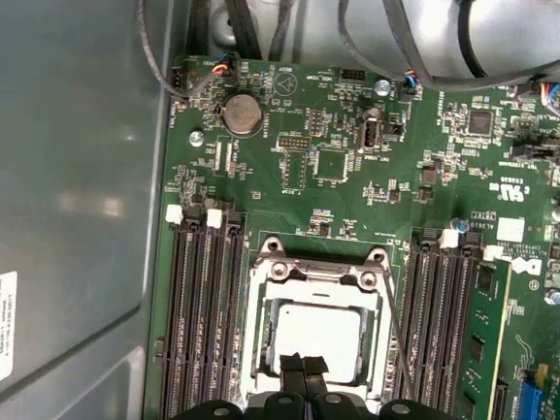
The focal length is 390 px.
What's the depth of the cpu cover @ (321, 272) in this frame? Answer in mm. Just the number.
198
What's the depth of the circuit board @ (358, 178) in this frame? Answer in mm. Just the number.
202
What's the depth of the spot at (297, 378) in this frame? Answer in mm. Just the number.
134
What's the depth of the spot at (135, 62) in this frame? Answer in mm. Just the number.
168
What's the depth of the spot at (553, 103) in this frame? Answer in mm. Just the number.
197
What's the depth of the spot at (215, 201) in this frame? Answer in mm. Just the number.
206
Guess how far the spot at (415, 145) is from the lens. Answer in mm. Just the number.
201
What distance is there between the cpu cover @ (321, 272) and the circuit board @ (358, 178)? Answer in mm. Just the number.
52
